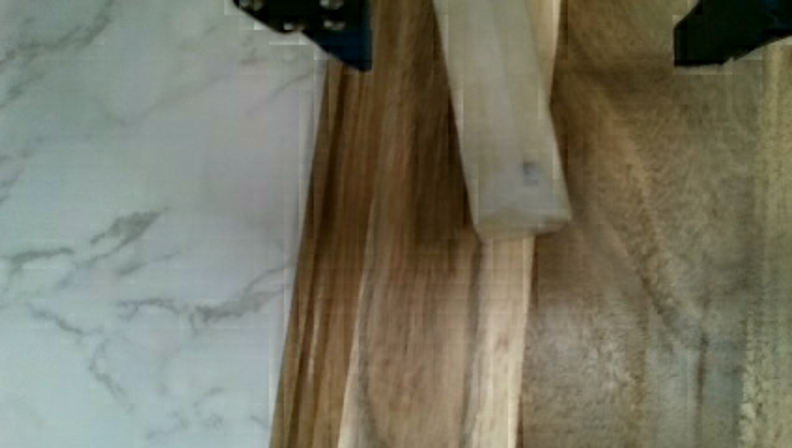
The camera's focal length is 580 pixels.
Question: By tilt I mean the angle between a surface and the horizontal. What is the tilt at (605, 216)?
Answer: About 2 deg.

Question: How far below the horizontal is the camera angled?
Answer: About 76 deg.

